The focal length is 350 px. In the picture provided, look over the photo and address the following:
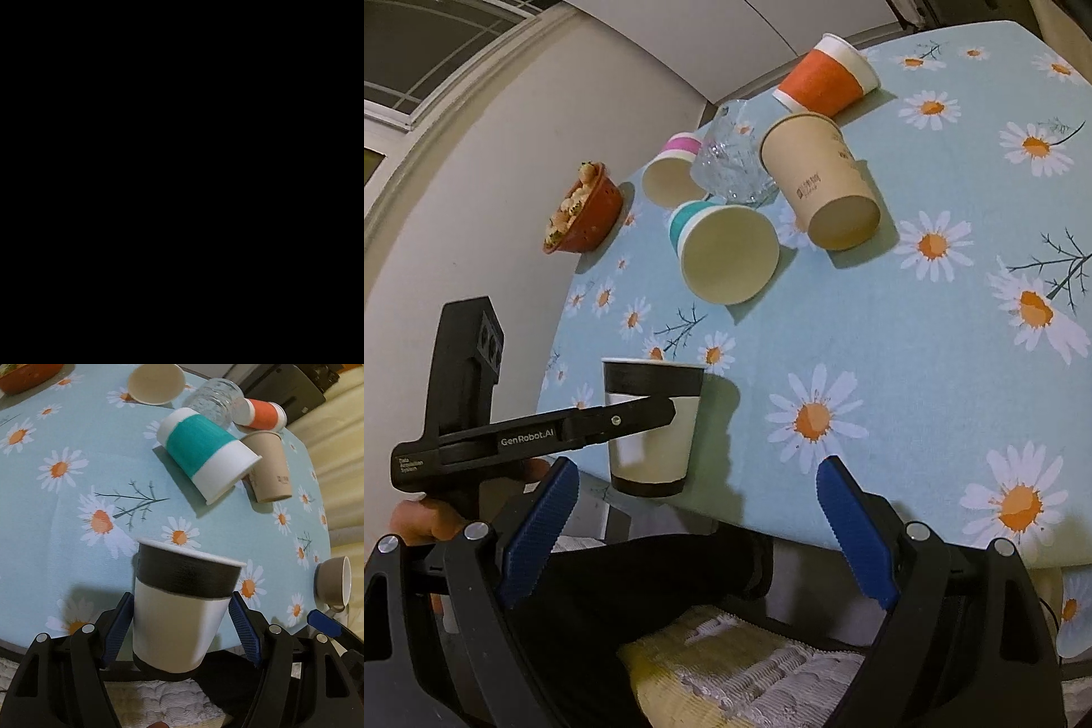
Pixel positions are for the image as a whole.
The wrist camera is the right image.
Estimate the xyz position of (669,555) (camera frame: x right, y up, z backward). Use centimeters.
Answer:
(-8.1, -28.3, -44.5)

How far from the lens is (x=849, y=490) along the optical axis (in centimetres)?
9.5

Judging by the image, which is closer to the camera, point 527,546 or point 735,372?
point 527,546

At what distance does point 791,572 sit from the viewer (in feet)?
1.826

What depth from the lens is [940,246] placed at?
6.80 inches

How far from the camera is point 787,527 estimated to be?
0.186 meters

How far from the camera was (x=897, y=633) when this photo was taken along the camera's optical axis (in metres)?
0.045

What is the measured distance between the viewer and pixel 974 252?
0.157 meters

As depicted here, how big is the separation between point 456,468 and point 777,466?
18.2 cm

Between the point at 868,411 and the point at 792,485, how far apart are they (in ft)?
0.203

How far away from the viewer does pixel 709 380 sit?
0.874ft

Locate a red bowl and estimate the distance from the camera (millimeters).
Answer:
(584, 211), 446 millimeters

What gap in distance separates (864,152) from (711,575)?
1.917ft

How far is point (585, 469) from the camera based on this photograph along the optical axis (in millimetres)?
347

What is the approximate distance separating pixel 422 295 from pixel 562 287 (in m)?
0.377

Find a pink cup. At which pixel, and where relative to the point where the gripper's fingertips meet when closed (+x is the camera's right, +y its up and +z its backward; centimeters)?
(671, 168), offset (-4.4, 24.7, -18.8)

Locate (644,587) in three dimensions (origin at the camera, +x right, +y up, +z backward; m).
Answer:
(-0.105, -0.300, -0.381)

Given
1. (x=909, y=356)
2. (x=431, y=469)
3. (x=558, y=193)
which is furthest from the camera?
(x=558, y=193)

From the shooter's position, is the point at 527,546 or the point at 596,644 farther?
the point at 596,644
